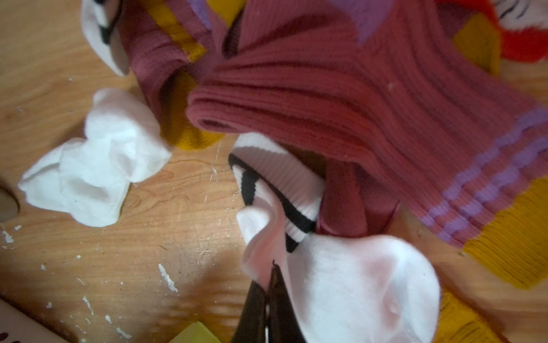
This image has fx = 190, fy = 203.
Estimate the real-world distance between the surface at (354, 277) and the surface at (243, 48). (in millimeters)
~116 mm.
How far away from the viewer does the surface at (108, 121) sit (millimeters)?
~92 mm.
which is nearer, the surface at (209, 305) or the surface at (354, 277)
The surface at (354, 277).
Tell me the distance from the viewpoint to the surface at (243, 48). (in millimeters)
~77 mm.
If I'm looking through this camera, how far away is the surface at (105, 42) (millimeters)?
~74 mm.
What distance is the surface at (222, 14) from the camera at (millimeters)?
~89 mm.
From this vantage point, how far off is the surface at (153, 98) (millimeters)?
~105 mm.
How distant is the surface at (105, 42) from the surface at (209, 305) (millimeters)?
~182 mm.
